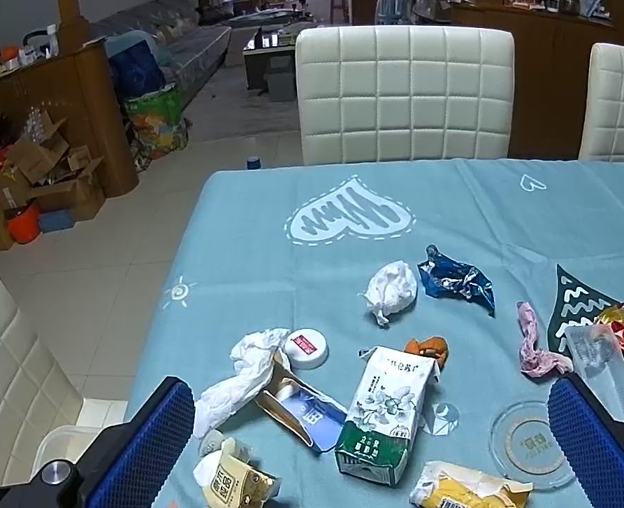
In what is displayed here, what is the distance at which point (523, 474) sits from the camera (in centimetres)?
27.4

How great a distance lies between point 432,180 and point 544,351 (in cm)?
33.5

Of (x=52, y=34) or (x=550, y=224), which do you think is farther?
(x=52, y=34)

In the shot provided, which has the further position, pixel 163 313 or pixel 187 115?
pixel 187 115

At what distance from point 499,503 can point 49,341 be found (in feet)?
5.654

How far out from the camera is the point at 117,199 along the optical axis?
7.419 feet

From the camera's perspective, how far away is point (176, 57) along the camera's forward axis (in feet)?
10.995

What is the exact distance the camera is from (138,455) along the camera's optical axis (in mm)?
80

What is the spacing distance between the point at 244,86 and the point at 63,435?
354.4 centimetres

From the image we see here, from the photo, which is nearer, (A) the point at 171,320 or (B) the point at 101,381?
(A) the point at 171,320

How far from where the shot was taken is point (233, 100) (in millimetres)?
3305

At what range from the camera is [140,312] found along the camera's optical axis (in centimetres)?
156.7

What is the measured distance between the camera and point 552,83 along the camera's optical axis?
1.812 m

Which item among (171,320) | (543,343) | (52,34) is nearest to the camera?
(543,343)

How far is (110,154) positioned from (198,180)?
0.528 meters

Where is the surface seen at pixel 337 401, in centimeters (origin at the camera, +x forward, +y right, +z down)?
(35.1, 2.0, 12.4)

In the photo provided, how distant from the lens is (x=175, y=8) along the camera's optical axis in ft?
14.819

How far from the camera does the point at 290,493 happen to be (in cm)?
29.0

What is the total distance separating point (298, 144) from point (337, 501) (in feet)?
7.905

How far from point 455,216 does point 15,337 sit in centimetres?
68.0

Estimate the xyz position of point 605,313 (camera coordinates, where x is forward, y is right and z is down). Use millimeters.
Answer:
(360, 294, 59)

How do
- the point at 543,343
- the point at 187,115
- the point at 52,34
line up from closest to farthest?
the point at 543,343 < the point at 52,34 < the point at 187,115

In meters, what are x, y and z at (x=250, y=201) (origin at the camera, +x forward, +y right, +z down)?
(0.611, -0.089, -0.075)
